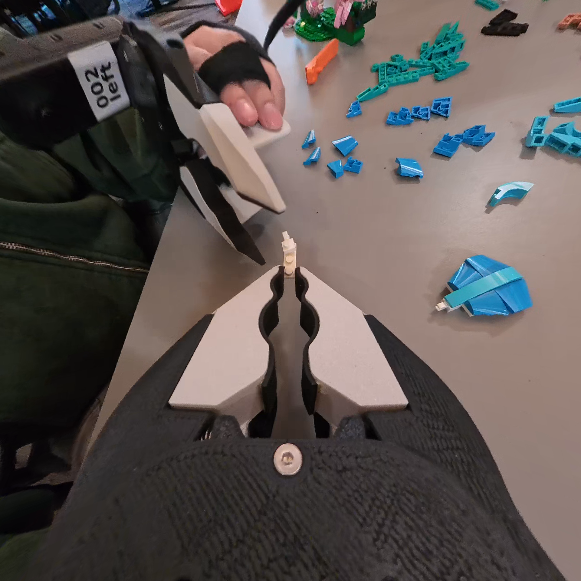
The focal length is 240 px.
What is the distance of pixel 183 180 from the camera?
0.651ft

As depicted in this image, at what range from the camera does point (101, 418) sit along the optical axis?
0.608ft

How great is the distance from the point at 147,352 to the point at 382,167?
26.0 centimetres

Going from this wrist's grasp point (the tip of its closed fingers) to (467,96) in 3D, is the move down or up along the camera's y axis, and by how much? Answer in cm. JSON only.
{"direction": "up", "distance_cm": 17.2}

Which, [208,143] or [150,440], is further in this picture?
[208,143]

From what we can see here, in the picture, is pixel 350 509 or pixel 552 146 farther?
pixel 552 146

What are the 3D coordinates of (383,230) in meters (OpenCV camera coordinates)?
(0.075, -0.048, 0.195)

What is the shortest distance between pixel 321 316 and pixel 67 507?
8.0 centimetres

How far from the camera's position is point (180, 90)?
12.9cm

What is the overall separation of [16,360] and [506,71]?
0.504m

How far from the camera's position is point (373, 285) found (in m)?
0.178

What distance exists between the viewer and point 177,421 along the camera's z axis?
61 millimetres

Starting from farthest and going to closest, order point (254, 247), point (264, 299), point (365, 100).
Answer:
point (365, 100)
point (254, 247)
point (264, 299)

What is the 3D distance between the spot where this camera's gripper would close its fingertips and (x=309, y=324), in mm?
56

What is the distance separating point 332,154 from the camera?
0.245 metres

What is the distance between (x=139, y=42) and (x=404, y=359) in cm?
21.6

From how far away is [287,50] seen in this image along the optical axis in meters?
0.358

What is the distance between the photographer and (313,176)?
0.239 m

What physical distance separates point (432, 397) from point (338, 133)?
0.271 meters

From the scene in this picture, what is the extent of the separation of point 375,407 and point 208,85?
0.603 ft

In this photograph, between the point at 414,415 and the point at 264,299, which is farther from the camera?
the point at 264,299

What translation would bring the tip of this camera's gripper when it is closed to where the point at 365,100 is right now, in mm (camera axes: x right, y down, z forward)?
(82, -194, 112)

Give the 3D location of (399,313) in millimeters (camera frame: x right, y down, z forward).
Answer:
(74, 15, 165)

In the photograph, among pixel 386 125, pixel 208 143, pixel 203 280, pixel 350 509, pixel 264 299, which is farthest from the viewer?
pixel 386 125

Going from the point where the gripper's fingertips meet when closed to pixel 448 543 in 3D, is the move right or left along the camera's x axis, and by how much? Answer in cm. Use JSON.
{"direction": "right", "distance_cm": 2.6}

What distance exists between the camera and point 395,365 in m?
0.075

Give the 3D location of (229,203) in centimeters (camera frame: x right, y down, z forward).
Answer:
(-4.7, -6.8, 19.0)
